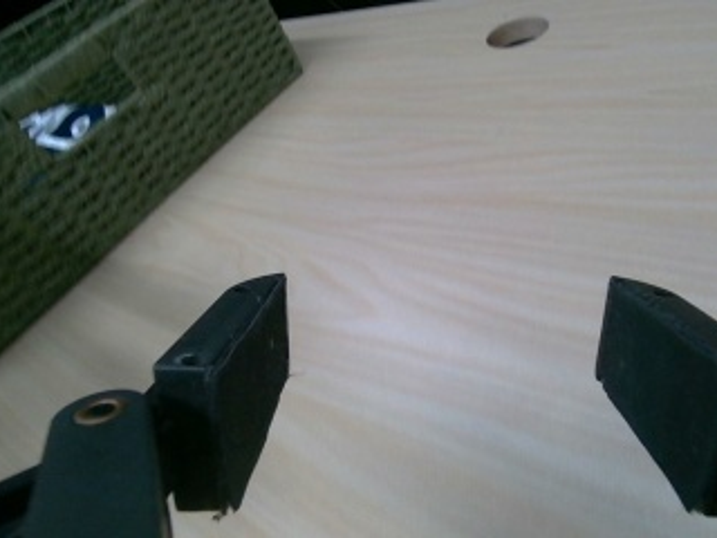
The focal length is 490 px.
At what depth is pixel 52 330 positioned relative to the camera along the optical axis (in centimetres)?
35.0

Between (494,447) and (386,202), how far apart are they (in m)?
0.17

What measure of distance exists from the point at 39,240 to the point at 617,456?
37.5 centimetres

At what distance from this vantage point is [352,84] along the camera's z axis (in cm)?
43.0

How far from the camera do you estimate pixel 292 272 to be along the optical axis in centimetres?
29.0

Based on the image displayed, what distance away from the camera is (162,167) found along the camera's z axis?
407 millimetres

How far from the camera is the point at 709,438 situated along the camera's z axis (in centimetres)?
6.4

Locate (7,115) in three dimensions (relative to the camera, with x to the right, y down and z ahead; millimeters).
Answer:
(-224, -99, 328)

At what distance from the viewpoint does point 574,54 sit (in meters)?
0.33

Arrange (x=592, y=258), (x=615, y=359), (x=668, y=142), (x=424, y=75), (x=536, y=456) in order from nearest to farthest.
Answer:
(x=615, y=359) → (x=536, y=456) → (x=592, y=258) → (x=668, y=142) → (x=424, y=75)

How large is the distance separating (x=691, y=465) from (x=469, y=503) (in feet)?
0.37

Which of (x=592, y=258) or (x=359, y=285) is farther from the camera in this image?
(x=359, y=285)

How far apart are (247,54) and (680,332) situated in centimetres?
44.7

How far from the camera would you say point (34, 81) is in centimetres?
33.6

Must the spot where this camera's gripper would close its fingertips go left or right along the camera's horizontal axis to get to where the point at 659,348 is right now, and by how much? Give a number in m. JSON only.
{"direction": "right", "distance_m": 0.032}

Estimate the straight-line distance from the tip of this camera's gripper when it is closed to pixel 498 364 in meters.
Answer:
0.10

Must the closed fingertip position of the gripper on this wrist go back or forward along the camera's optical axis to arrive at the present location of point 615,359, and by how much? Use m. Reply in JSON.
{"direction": "back", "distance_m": 0.020}

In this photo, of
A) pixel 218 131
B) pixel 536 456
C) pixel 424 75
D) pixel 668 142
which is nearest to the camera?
pixel 536 456

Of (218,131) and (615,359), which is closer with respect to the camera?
(615,359)

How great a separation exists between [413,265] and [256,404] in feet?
0.60

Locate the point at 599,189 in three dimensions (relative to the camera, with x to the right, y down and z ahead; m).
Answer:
(0.123, -0.041, 0.239)

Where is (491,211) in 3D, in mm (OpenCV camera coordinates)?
(72, -31, 258)

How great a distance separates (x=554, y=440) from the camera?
170 mm

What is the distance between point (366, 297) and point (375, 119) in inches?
6.91

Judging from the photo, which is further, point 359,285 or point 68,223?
point 68,223

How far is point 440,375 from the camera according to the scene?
20.6 cm

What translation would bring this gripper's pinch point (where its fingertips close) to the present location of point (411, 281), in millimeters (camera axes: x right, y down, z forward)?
(10, 0, 137)
